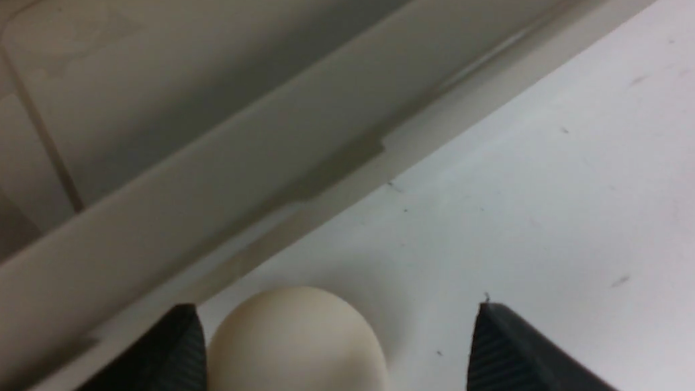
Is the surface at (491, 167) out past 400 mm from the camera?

no

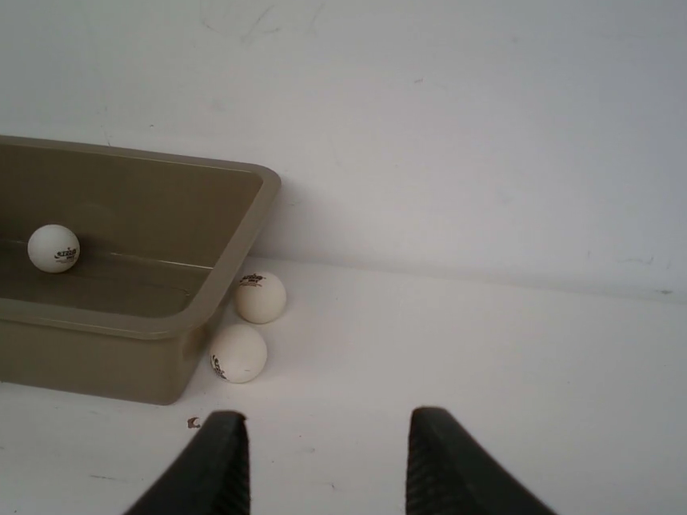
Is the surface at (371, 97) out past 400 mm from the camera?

yes

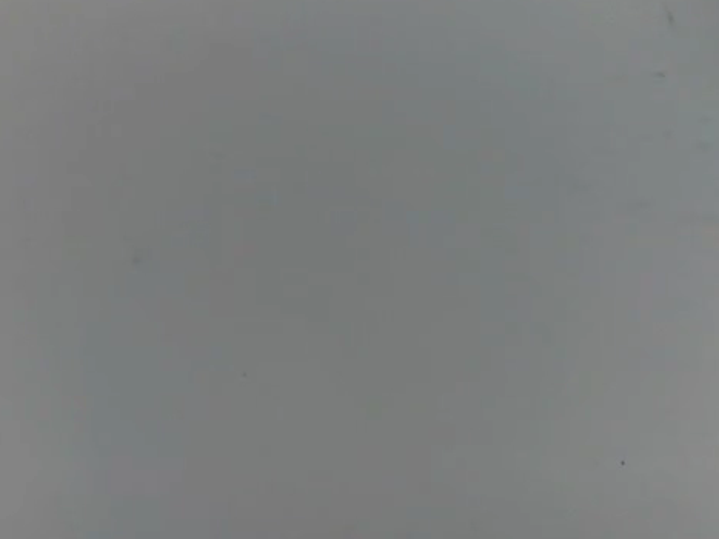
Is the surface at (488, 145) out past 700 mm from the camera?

no

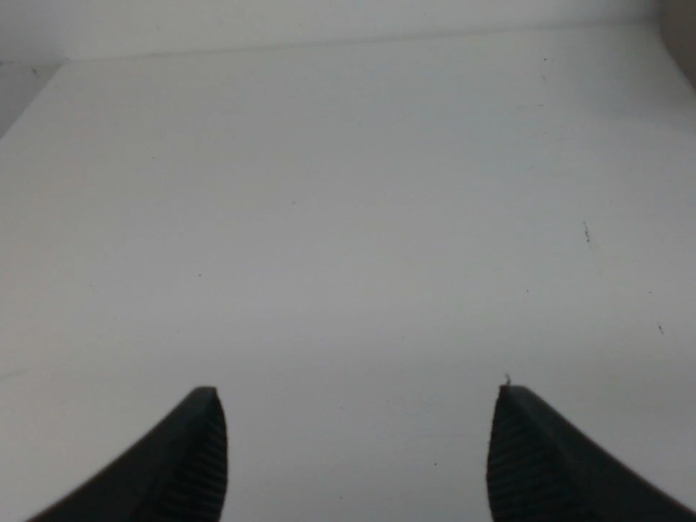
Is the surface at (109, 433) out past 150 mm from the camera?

yes

